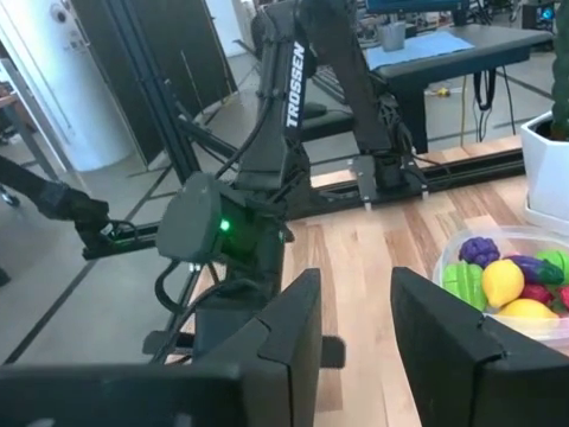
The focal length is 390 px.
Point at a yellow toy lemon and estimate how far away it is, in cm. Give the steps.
Pixel: (502, 274)
Endpoints: (492, 262), (511, 300)
Apparent size = sqrt((511 - 492)^2 + (300 - 262)^2) = 42 px
Real size: about 4.5 cm
Distance from the camera = focal length * real size / apparent size = 390 * 4.5 / 42 = 41.8 cm
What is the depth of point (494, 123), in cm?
271.1
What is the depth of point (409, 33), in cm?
137.7
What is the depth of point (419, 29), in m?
1.405
